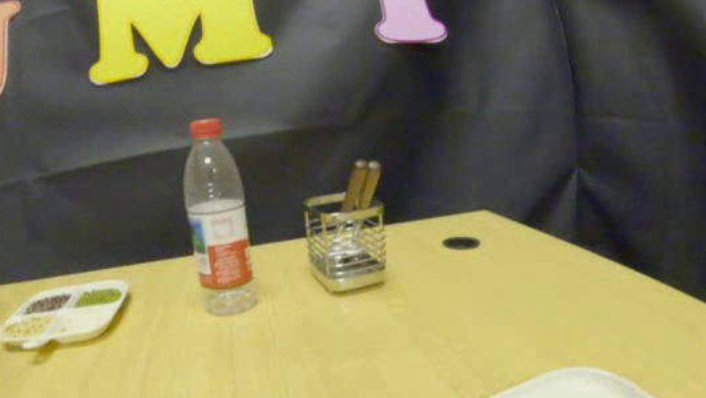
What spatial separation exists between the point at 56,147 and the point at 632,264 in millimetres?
1262

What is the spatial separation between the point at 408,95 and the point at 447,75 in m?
0.116

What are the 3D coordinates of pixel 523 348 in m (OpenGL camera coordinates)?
(0.154, -0.141, -0.332)

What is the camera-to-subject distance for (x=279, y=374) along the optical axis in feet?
1.052

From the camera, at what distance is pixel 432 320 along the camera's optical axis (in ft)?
1.331

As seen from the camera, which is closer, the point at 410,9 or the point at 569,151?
the point at 410,9

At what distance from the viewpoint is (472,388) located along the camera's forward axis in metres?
0.283

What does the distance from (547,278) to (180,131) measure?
0.677 meters

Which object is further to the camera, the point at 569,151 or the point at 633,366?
the point at 569,151

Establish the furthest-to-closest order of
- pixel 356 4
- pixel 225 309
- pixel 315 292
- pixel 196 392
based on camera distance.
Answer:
pixel 356 4 > pixel 315 292 > pixel 225 309 > pixel 196 392

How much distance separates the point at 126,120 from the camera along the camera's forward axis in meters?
0.718

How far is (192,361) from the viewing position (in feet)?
1.123

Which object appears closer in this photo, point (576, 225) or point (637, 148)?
point (637, 148)

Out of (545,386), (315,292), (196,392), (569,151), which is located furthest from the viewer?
(569,151)

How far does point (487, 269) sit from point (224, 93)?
590mm

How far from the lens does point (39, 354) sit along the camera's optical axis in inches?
13.41

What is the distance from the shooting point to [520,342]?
1.120 feet

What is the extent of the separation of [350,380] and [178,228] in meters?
0.584

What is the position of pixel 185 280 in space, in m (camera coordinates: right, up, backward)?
(-0.239, -0.130, -0.571)

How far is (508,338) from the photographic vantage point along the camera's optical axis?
0.352 meters

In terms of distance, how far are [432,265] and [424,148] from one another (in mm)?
443

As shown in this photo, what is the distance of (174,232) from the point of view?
773 millimetres

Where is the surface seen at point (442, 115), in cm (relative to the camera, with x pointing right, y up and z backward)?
(20.3, 21.9, -93.9)
